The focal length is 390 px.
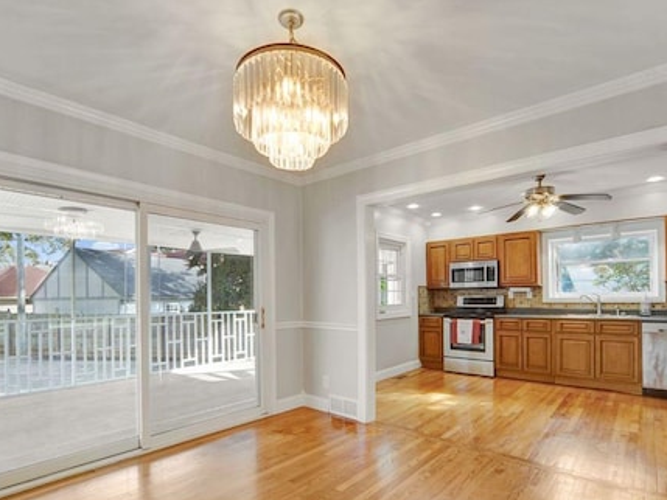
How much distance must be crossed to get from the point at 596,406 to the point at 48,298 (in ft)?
18.2

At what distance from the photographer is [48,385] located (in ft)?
13.1

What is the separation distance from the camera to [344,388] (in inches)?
156

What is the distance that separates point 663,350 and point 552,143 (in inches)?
135

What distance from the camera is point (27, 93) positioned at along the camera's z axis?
2633 millimetres

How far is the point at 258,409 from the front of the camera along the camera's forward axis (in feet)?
12.7

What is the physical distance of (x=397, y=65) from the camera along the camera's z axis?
2442 millimetres

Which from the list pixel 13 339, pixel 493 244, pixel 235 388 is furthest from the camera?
pixel 493 244

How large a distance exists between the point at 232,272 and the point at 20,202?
177 centimetres

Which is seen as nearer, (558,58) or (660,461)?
(558,58)

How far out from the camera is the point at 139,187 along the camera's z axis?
3192 mm

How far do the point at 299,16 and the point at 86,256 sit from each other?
8.67ft

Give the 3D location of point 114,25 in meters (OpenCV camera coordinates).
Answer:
(-1.10, -1.11, 2.05)

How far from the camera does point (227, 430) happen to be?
350cm

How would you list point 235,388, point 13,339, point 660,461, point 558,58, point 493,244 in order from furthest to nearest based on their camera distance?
point 493,244 > point 235,388 > point 13,339 > point 660,461 > point 558,58

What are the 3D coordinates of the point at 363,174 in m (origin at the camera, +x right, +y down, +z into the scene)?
(0.29, -0.73, 4.00)

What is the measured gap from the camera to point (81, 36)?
84.1 inches

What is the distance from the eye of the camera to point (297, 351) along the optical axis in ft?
14.2

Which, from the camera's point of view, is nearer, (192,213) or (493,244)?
(192,213)

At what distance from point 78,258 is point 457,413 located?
3853 mm

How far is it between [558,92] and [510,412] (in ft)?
10.0

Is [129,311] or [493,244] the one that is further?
[493,244]

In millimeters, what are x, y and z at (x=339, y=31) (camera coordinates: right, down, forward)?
(30, -1109, 2106)
